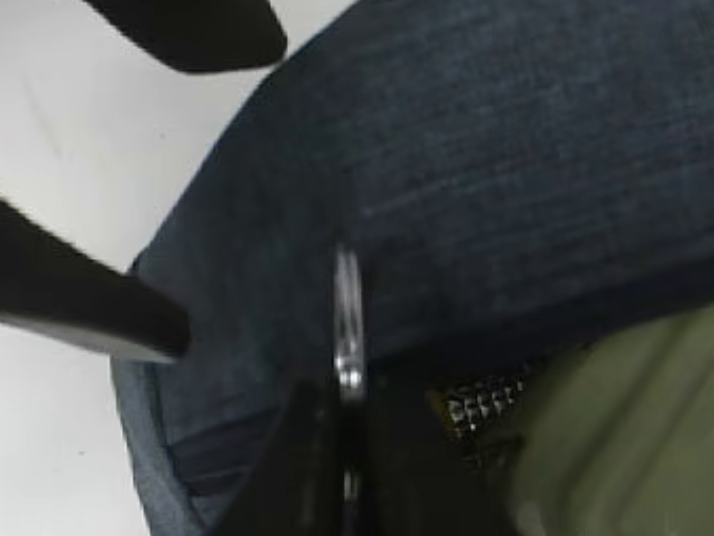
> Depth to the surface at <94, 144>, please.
33.9 cm
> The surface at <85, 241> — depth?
32.6 cm
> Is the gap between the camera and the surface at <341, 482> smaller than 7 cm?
no
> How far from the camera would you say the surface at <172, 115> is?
35.1 cm
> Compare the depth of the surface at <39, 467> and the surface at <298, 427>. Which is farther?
the surface at <39, 467>
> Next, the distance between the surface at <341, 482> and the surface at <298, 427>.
0.7 cm
